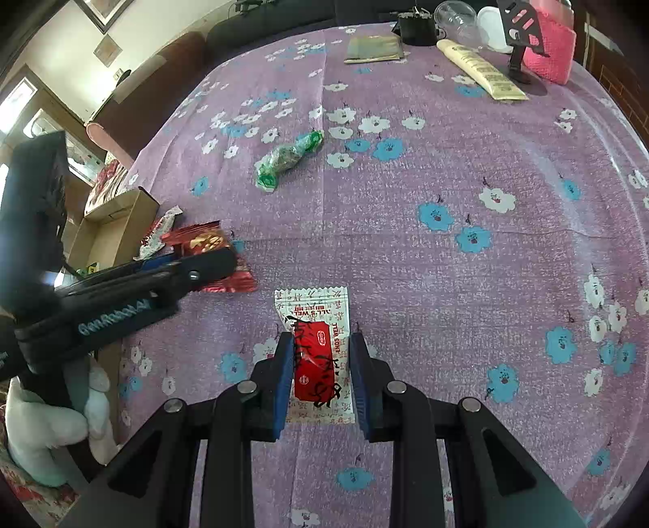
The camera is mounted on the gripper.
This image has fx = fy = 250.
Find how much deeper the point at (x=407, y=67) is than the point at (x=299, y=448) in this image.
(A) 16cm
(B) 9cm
B
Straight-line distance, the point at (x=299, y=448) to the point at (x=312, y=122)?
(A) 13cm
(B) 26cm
B
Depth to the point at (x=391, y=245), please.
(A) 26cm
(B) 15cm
B
